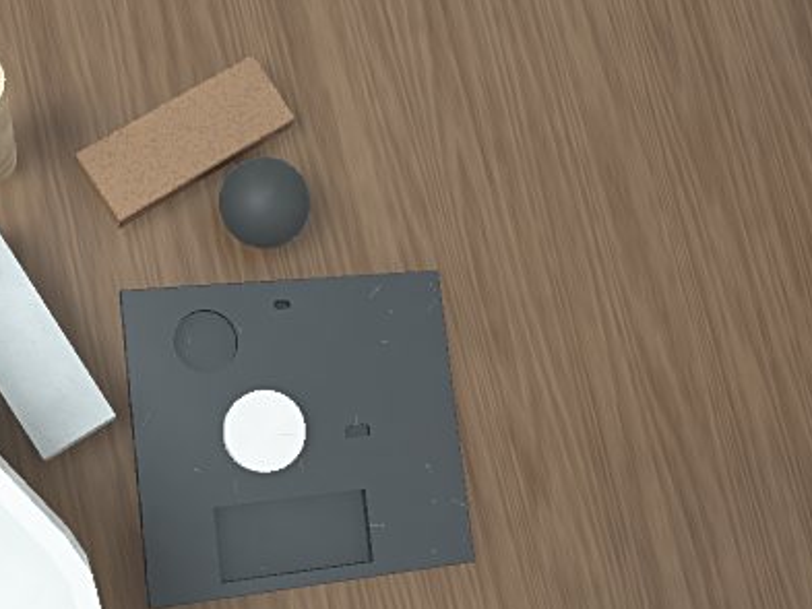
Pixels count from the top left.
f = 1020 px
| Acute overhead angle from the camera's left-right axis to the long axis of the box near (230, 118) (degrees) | 36 |
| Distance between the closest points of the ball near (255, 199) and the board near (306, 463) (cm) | 1.4 |
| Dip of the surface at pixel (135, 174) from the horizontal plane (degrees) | 0 |
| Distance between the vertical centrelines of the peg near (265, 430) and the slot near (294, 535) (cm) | 4.6 |
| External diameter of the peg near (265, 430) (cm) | 3.5 |
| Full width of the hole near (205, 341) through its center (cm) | 2.8 |
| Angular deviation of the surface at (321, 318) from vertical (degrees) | 90 |
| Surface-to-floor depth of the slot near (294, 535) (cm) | 0.6 |
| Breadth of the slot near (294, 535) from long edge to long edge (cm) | 3.2 |
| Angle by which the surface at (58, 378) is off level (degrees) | 0 |
